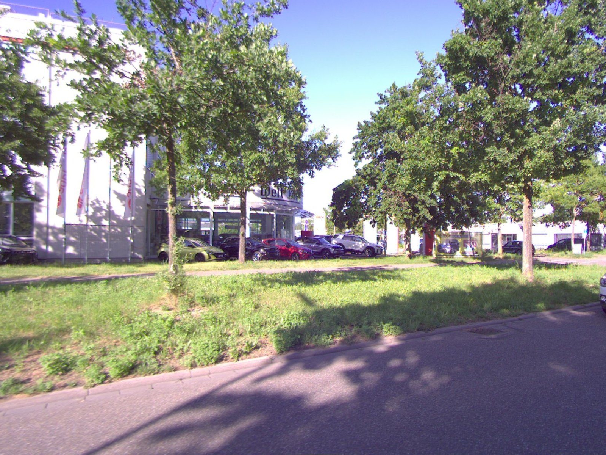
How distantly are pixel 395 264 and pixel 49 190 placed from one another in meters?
19.7

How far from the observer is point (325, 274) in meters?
13.4

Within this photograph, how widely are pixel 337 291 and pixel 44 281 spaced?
323 inches

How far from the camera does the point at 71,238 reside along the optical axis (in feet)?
72.4

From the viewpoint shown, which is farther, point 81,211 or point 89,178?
point 89,178

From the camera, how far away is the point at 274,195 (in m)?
28.9

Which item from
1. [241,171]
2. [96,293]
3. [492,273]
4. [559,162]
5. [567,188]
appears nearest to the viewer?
[96,293]

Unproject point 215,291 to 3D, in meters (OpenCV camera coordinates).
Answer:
(-2.19, 1.55, 9.46)

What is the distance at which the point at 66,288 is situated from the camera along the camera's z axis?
9.18 meters

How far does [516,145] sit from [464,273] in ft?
15.6

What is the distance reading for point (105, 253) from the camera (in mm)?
22518

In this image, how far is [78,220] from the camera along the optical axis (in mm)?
22175

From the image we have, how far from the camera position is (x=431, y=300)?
27.6 feet

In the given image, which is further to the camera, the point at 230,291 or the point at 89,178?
the point at 89,178

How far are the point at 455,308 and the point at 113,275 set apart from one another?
1170 centimetres

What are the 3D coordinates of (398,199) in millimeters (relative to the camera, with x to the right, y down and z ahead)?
(5802, -1647, 22457)

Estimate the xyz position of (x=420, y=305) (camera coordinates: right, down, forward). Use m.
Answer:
(2.48, 1.57, 7.71)

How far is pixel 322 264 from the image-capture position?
18.8 m

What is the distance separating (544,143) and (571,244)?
95.9ft

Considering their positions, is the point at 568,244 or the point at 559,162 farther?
the point at 568,244

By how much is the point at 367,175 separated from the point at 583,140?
1267cm

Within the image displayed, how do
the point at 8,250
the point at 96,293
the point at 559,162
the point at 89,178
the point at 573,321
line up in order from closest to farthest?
the point at 573,321 < the point at 96,293 < the point at 559,162 < the point at 8,250 < the point at 89,178

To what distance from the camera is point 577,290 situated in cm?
973
